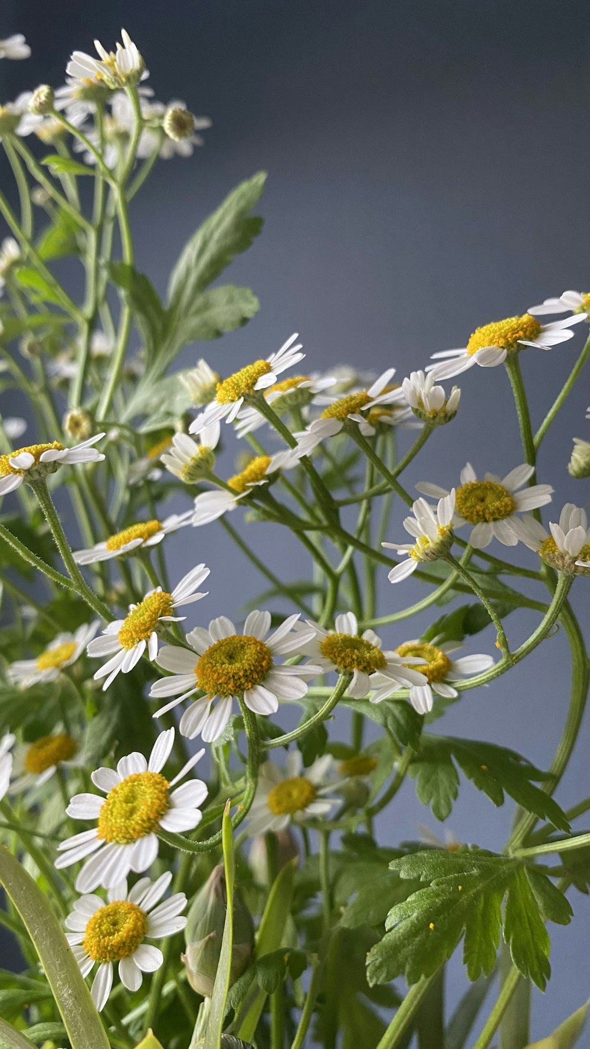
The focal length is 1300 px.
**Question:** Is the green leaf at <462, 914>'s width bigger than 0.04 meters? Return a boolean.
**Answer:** False

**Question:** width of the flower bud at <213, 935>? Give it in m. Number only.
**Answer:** 0.009

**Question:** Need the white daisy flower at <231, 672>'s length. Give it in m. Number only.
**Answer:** 0.021

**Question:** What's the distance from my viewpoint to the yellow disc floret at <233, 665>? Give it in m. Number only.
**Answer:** 0.159

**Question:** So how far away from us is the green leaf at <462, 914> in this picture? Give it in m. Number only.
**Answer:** 0.159

